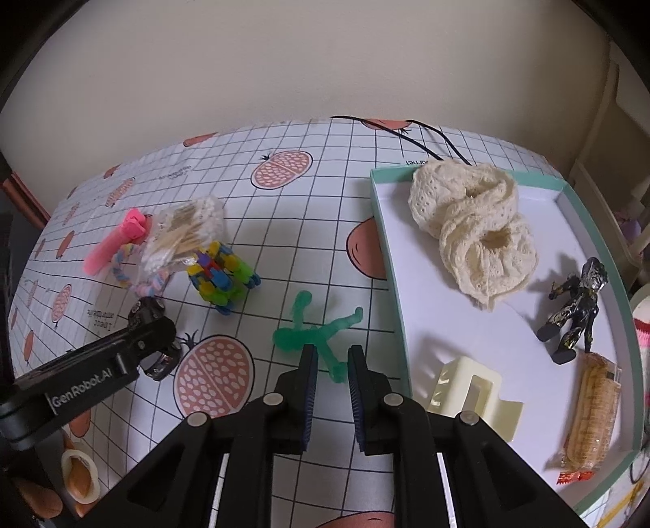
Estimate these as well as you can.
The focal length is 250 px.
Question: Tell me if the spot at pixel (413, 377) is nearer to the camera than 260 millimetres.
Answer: yes

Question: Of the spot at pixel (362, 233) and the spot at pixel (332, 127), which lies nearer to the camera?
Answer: spot at pixel (362, 233)

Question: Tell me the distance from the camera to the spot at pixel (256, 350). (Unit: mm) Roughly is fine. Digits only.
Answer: 153

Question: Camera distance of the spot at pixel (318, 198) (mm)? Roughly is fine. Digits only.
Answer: 210

